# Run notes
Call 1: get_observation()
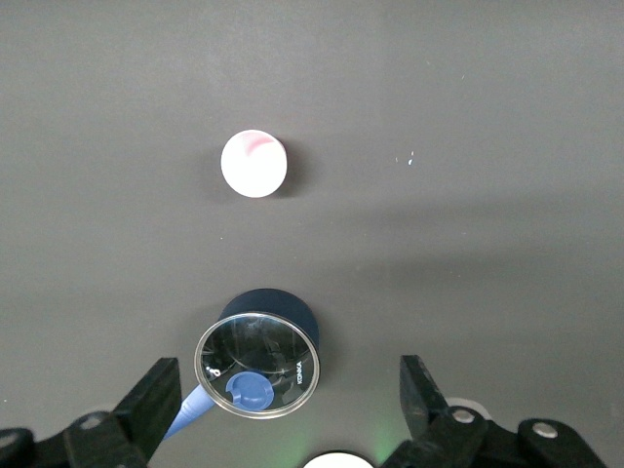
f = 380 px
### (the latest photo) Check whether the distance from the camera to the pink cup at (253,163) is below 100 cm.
yep

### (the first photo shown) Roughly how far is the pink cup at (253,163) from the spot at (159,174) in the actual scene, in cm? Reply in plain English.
The segment joining the pink cup at (253,163) and the spot at (159,174) has a length of 16.7 cm.

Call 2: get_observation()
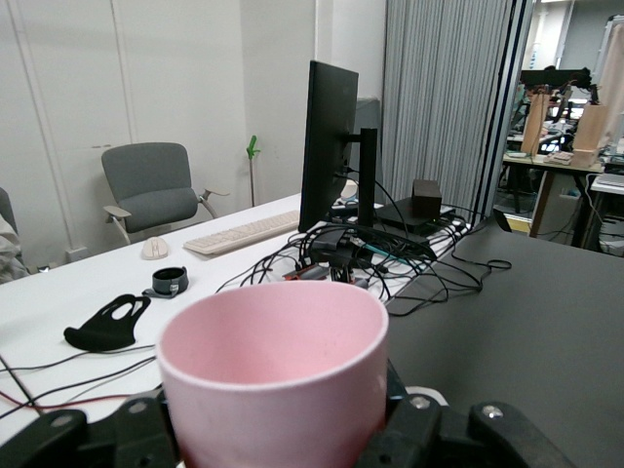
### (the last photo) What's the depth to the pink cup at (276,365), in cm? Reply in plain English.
The distance between the lens and the pink cup at (276,365) is 15.0 cm.

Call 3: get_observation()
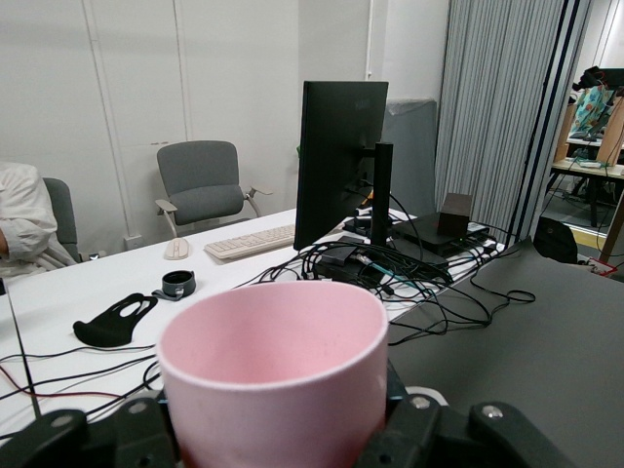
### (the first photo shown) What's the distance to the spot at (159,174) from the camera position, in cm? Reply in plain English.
The distance between the lens and the spot at (159,174) is 52.5 cm.

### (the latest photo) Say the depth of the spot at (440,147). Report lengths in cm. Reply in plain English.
The spot at (440,147) is at a depth of 247.5 cm.

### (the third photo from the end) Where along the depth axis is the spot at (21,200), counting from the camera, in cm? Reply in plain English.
The camera sees the spot at (21,200) at a depth of 54.7 cm.

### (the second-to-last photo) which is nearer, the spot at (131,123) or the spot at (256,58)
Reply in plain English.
The nearer to the camera, of the spot at (131,123) and the spot at (256,58), is the spot at (131,123).

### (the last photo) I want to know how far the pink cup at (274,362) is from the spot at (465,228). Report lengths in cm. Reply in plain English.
In the real scene, the pink cup at (274,362) and the spot at (465,228) are separated by 102.8 cm, point to point.

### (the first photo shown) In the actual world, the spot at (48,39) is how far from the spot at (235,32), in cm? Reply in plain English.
The distance from the spot at (48,39) to the spot at (235,32) is 24.2 cm.

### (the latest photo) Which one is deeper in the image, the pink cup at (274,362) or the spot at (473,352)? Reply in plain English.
Given the spot at (473,352) and the pink cup at (274,362), the farther one from the lens is the spot at (473,352).

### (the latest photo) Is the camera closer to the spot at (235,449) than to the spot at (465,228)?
yep

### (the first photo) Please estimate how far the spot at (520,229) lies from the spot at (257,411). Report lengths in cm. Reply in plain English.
The distance separating the spot at (520,229) and the spot at (257,411) is roughly 43.4 cm.

